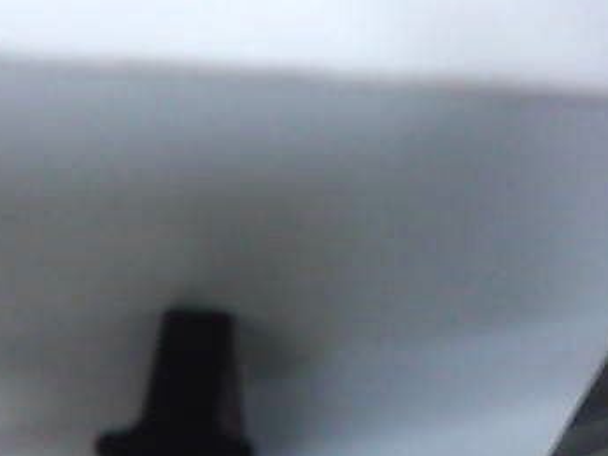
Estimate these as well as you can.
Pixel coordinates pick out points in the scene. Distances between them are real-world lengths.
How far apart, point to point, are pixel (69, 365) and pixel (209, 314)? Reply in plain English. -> About 16 mm.
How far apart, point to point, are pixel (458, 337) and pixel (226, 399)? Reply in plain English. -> About 23 mm.
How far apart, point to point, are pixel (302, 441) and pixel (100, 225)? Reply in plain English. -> About 36 mm.
